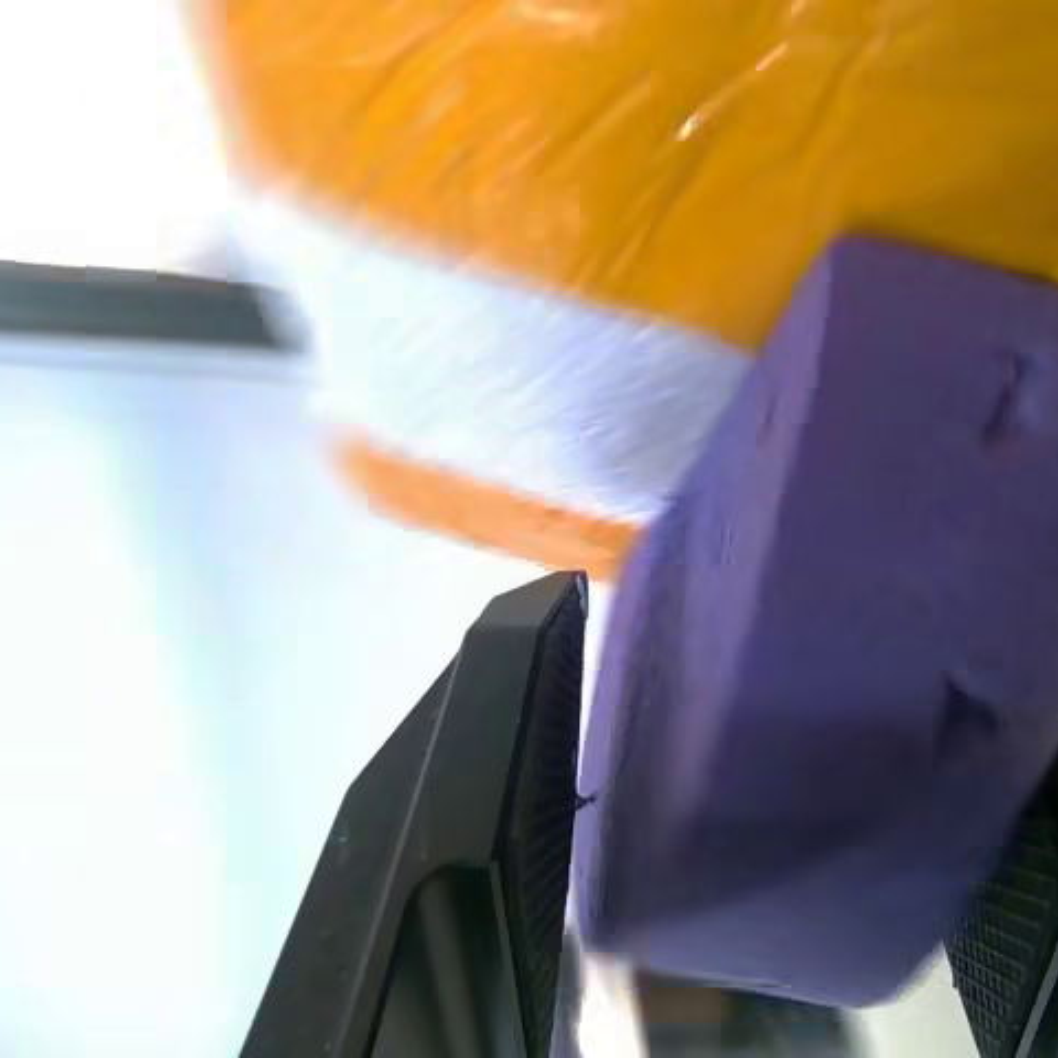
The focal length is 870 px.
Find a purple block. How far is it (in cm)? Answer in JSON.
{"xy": [862, 611], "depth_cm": 6.2}
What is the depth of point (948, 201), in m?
0.061
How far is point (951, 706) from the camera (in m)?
0.064
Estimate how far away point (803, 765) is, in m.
0.065
